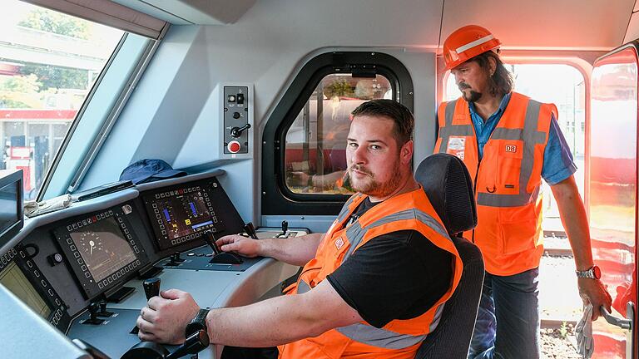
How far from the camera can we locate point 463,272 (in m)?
1.49

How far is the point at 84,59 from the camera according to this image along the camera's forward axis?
270 cm

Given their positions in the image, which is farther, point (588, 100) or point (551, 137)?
point (588, 100)

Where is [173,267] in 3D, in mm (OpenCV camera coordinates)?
(-614, 369, 2260)

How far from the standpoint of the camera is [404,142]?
1656mm

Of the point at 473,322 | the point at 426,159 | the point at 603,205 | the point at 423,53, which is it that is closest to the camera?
the point at 473,322

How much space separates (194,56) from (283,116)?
595 millimetres

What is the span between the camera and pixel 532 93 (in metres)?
3.14

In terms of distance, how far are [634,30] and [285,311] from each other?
2478mm

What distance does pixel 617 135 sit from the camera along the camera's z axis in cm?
191

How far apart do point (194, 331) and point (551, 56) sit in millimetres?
2556

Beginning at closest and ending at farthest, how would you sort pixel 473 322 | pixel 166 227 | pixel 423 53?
pixel 473 322, pixel 166 227, pixel 423 53

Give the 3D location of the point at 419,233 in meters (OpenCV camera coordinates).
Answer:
(0.26, 0.14, 1.40)

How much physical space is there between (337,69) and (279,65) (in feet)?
1.11

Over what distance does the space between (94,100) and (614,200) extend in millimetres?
2508

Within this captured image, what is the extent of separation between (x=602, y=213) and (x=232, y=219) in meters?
1.82

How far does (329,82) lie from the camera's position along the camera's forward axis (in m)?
3.17

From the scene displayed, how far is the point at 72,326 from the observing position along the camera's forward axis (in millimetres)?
1615

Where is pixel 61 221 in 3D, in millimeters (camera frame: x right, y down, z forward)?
(-858, 139, 1783)

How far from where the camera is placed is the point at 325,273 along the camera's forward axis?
1.63 m

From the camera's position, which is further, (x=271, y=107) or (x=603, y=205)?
(x=271, y=107)

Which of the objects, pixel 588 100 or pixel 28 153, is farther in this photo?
pixel 588 100

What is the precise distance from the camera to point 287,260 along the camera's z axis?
7.66ft
